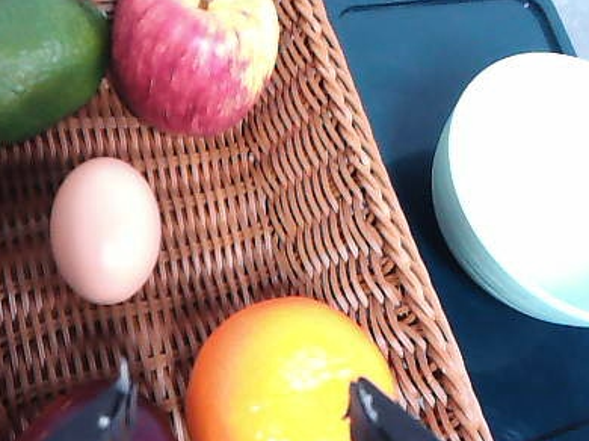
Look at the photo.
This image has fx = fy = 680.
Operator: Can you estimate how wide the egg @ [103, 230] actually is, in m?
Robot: Something like 0.042 meters.
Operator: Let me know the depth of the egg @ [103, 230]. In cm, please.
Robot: It's roughly 25.9 centimeters from the lens.
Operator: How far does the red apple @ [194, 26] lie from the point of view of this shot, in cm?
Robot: It's 26.6 centimeters away.
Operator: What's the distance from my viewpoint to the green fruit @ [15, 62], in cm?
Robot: 26.1 centimeters.
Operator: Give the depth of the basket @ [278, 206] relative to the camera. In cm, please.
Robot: Close to 32.2 centimeters.
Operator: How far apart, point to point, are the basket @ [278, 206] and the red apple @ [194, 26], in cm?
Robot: Looks like 9.4 centimeters.
